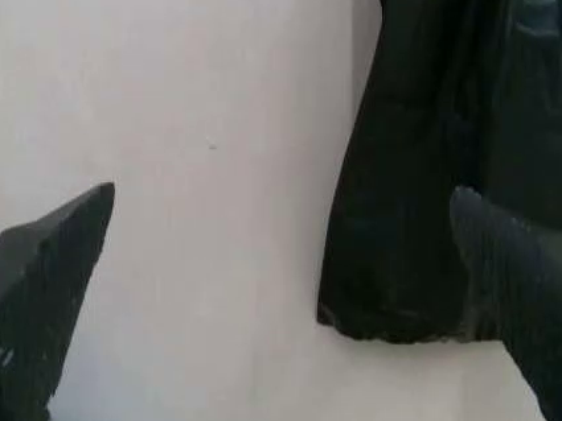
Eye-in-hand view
The spot at pixel (x=156, y=82) and the spot at pixel (x=218, y=331): which of them is farther from the lens? -> The farther one is the spot at pixel (x=218, y=331).
closest to cam between the spot at pixel (x=281, y=45) and the spot at pixel (x=400, y=354)? -> The spot at pixel (x=281, y=45), I think.
distance from camera to the spot at pixel (x=303, y=374)? [inches] -> It's roughly 23.7 inches from the lens.
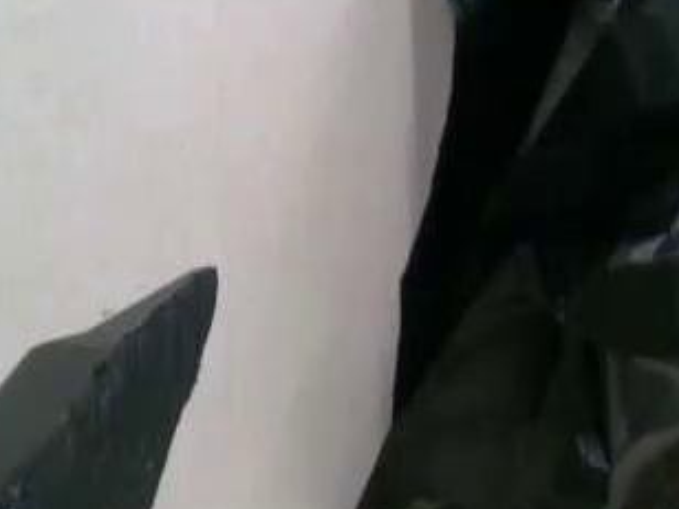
The spot at pixel (x=618, y=12) and the spot at pixel (x=157, y=56): which of them is farther from the lens? -> The farther one is the spot at pixel (x=157, y=56).
closest to cam between the spot at pixel (x=91, y=133) and the spot at pixel (x=358, y=360)? -> The spot at pixel (x=91, y=133), I think.
distance from camera to the spot at pixel (x=373, y=40)? [inches] -> It's roughly 16.2 inches from the lens.
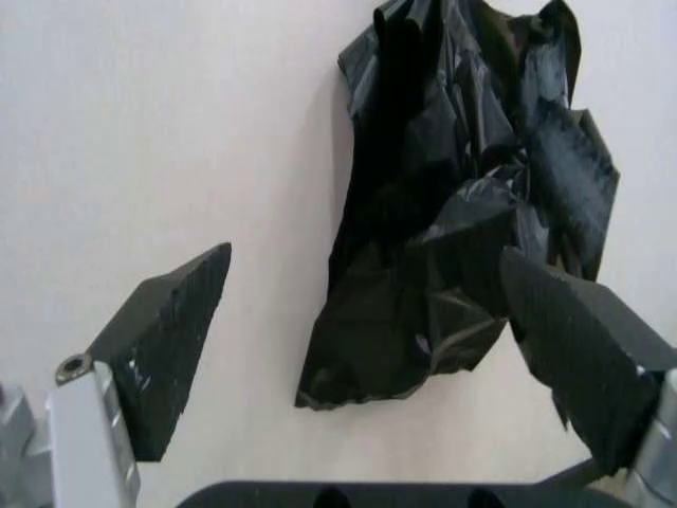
The spot at pixel (x=221, y=158) and the spot at pixel (x=550, y=451): which of them is farther from the lens? -> The farther one is the spot at pixel (x=550, y=451).
closest to cam between the spot at pixel (x=345, y=375) and the spot at pixel (x=236, y=217)? -> The spot at pixel (x=236, y=217), I think.
distance from camera to the spot at pixel (x=266, y=380)? [inches] -> It's roughly 17.6 inches from the lens.
